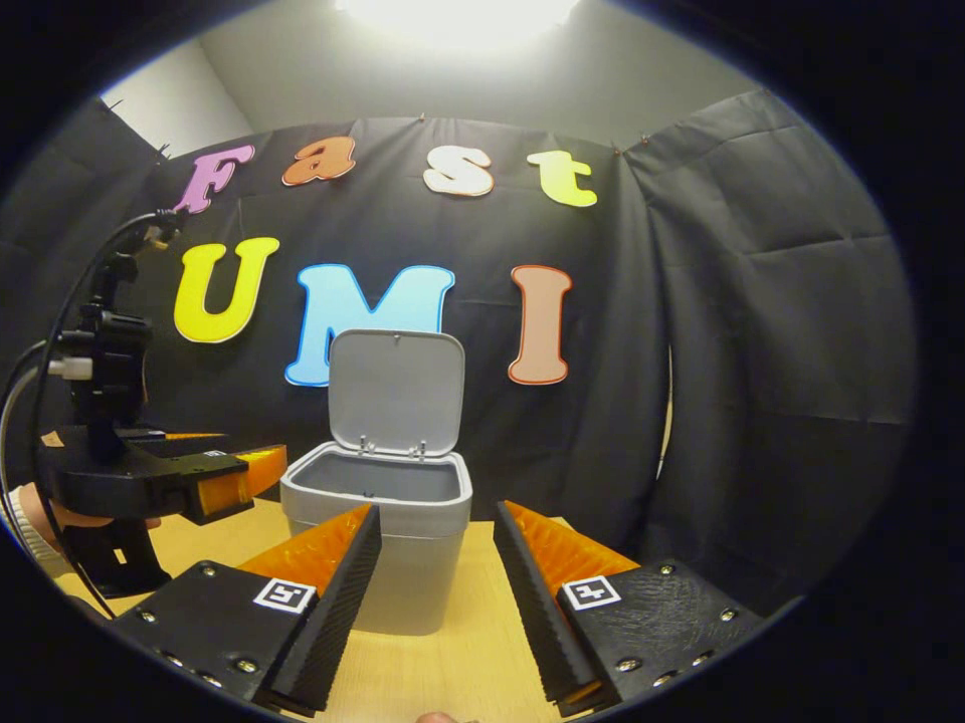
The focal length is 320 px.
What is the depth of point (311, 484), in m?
0.36
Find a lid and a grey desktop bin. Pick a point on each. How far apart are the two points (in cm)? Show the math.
Lid: pixel (395, 390), depth ≈ 44.8 cm
Grey desktop bin: pixel (390, 465), depth ≈ 46.0 cm
Gap across the image ≈ 13.2 cm
Depth gap = 46.0 - 44.8 = 1.2 cm
Total distance = sqrt(gap across the image^2 + depth gap^2) = sqrt(13.2^2 + 1.2^2) = 13.3 cm
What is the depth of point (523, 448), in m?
0.71
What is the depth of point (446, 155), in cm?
69.9
